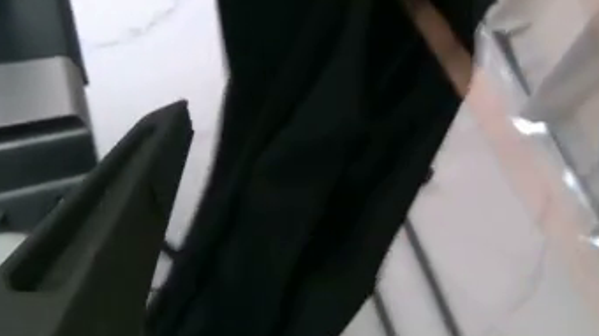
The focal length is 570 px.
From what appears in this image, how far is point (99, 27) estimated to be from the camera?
1.382m

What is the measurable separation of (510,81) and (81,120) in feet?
5.083

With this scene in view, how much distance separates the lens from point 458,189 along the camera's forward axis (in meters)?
1.419

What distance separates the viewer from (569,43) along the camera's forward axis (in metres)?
1.382

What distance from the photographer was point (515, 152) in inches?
60.41

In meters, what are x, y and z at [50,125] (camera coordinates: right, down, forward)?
(-0.154, -0.027, 0.371)

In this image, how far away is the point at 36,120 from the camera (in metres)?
0.366

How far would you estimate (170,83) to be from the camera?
134.9 cm

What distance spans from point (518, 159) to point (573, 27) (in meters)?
0.391

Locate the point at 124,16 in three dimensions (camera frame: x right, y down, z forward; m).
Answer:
(-0.424, -0.373, 1.421)

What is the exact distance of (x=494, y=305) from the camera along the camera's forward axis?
1262 mm

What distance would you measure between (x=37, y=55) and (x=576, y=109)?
144.4 cm

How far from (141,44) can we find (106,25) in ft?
0.312

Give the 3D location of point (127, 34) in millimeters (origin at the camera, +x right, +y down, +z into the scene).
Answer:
(-406, -323, 1391)

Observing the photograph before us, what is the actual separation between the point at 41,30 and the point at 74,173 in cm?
10.8

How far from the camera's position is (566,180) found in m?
1.517

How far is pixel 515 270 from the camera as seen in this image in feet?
4.359
